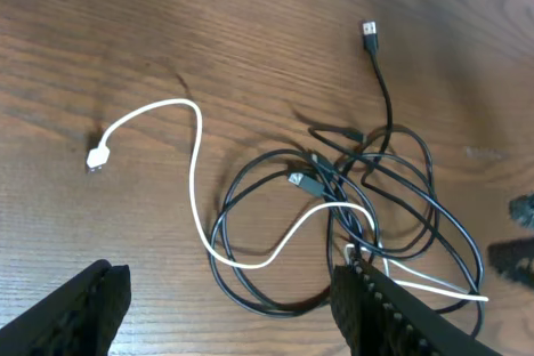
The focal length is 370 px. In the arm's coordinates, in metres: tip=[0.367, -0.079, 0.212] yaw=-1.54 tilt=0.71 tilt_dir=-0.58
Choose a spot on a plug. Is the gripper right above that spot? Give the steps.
Plug: at (98, 154)
Spot straight below the gripper: (106, 218)
Offset right in the image ≈ -0.009 m
Offset up in the image ≈ 0.049 m
Image right, in the arm's axes = (cos(yaw), sin(yaw)) = (cos(-1.54), sin(-1.54)) = (0.031, -1.000)
Image up, in the arm's axes = (-sin(yaw), cos(yaw)) = (1.000, 0.031)
Move = offset right * image right + offset up * image up = -0.009 * (0.031, -1.000) + 0.049 * (1.000, 0.031) = (0.049, 0.011) m
Target = tip + move = (0.367, -0.079) + (0.049, 0.011) = (0.416, -0.068) m
Distance to move = sqrt(0.049^2 + 0.011^2) = 0.050 m
Lined up (within 0.02 m)? 0.050 >= 0.02, so no
